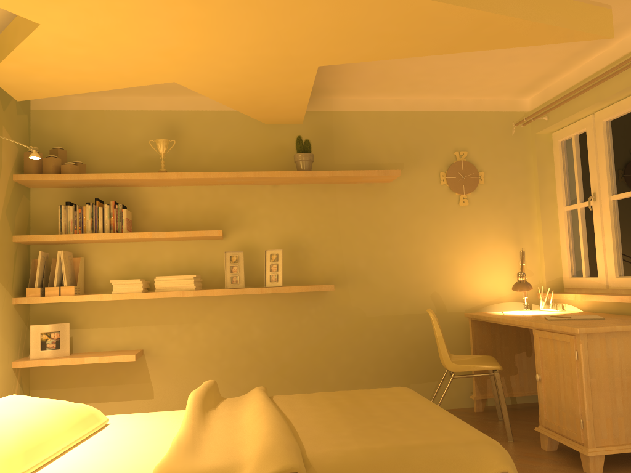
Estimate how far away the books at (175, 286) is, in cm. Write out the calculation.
Opposite edges: (155, 286), (202, 286)
Real span ≈ 32.3 cm
Span in the image = 202 − 155 = 47 px
Focal length ≈ 550 px
Depth = focal length × real span / span in the image = 550 × 32.3 / 47 = 378.0 cm
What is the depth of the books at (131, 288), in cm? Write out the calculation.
Opposite edges: (112, 288), (149, 288)
Real span ≈ 25.0 cm
Span in the image = 149 − 112 = 37 px
Depth = focal length × real span / span in the image = 550 × 25.0 / 37 = 371.6 cm
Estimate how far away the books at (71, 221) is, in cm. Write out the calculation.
Opposite edges: (72, 205), (71, 233)
Real span ≈ 19.3 cm
Span in the image = √((72 − 71)² + (233 − 205)²) = 28 px
Depth = focal length × real span / span in the image = 550 × 19.3 / 28 = 379.1 cm
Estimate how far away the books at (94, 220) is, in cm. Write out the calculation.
Opposite edges: (93, 204), (93, 232)
Real span ≈ 19.7 cm
Span in the image = 232 − 204 = 28 px
Depth = focal length × real span / span in the image = 550 × 19.7 / 28 = 387.0 cm
